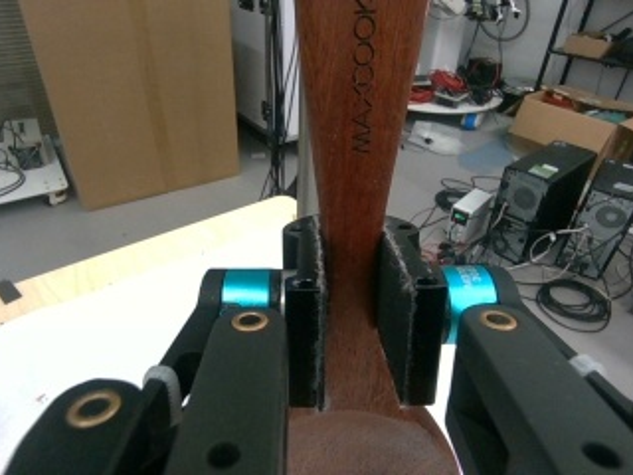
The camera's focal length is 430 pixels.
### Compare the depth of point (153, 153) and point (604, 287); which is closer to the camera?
Point (604, 287).

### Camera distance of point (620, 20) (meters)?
2.57 metres.

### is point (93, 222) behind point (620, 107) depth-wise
No.

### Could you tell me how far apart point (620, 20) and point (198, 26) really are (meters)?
2.46 metres.

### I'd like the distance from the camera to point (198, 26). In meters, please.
1.67 metres.

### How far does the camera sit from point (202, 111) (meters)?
1.85 metres.

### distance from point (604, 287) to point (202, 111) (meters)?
1.73 metres.

